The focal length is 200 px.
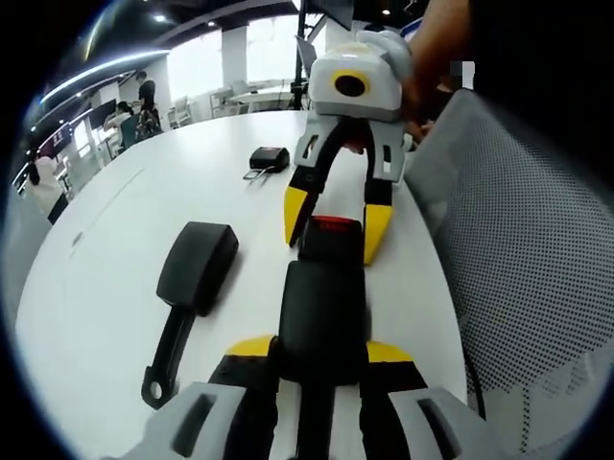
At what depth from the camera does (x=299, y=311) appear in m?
0.104

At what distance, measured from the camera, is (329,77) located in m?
0.112

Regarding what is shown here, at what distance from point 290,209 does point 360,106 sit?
0.107 metres

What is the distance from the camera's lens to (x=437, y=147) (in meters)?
0.221

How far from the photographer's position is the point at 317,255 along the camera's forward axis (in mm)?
144

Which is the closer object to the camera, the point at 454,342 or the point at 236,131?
the point at 454,342

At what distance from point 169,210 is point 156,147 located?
0.493 metres

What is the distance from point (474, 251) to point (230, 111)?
14.799ft

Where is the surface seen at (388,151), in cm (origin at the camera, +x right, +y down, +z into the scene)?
(6.1, -8.1, 15.5)

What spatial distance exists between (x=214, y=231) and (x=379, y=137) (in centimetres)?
15.9

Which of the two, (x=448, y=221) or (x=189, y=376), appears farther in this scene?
(x=448, y=221)

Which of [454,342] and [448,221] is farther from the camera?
[448,221]

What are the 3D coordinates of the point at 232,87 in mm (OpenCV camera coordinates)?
(-977, -1821, 1665)

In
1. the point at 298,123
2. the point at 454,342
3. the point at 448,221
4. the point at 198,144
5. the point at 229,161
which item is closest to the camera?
the point at 454,342

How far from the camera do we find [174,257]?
0.130 meters

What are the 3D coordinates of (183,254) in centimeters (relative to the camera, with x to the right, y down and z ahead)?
(-10.2, 0.7, 13.2)

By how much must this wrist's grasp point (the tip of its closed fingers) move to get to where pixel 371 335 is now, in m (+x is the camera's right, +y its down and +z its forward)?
(0.034, 0.004, 0.012)

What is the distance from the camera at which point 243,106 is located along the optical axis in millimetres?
1790

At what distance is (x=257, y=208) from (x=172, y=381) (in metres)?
0.187

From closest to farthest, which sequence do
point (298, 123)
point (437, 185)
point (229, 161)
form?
point (437, 185)
point (229, 161)
point (298, 123)

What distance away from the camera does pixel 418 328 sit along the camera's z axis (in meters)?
0.129

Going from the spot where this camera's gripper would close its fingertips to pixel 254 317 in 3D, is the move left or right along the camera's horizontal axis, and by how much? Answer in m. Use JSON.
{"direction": "left", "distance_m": 0.048}

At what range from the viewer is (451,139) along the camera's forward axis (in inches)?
7.65

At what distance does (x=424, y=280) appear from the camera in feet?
0.519

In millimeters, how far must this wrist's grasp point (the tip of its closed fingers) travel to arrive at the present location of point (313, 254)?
60

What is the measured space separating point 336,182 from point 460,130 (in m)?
0.183

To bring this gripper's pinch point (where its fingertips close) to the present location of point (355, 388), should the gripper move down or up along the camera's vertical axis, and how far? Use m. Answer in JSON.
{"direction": "down", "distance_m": 0.031}
